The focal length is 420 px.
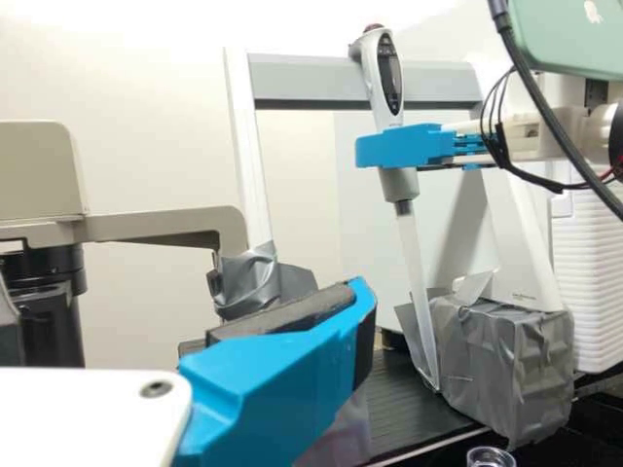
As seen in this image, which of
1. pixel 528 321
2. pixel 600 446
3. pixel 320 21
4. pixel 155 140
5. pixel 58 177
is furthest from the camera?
pixel 320 21

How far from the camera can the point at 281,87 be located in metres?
0.402

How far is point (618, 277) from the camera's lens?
0.464 metres

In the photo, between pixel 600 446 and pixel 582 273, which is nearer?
pixel 582 273

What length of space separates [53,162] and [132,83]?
64.2cm

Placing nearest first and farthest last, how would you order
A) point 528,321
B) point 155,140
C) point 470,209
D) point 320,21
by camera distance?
point 528,321 < point 470,209 < point 155,140 < point 320,21

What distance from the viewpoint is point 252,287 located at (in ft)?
1.106

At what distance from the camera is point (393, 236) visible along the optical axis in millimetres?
634

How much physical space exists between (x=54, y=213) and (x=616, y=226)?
1.740ft

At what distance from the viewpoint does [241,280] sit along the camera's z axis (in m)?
0.341

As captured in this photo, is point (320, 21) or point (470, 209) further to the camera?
point (320, 21)

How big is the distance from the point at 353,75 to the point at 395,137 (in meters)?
0.106

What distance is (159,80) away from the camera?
34.30 inches

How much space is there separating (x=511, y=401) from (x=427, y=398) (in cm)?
11.9

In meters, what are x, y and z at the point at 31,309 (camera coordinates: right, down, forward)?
(-0.165, 0.045, 0.254)

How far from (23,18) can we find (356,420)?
918 millimetres

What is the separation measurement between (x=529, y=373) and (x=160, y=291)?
75.6 cm

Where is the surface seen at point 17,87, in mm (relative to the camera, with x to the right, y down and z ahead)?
(-547, -273, 797)

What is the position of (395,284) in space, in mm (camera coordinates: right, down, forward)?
(125, 76, 635)

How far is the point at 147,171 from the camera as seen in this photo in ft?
2.826

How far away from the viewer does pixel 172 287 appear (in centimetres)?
94.6

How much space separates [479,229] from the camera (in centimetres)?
51.8
